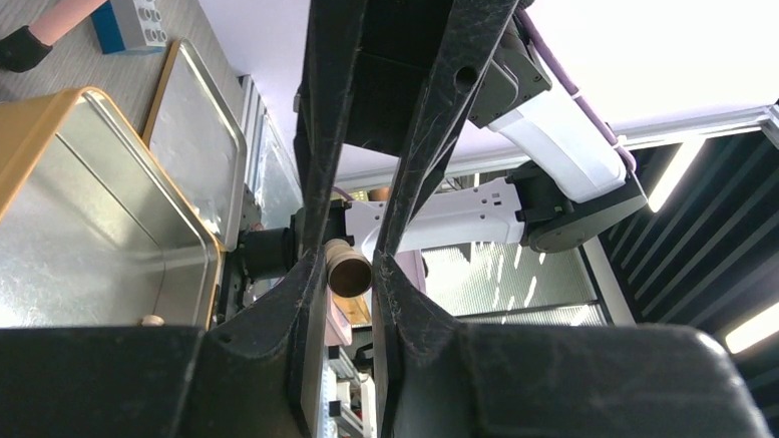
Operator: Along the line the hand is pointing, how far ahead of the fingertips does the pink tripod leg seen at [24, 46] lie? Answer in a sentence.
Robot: Ignoring sideways offset, the pink tripod leg seen at [24, 46] is ahead of the fingertips along the tool axis by 147 mm.
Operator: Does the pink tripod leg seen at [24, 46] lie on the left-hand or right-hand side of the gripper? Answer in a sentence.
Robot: In the photo, the pink tripod leg seen at [24, 46] is found to the left of the gripper.
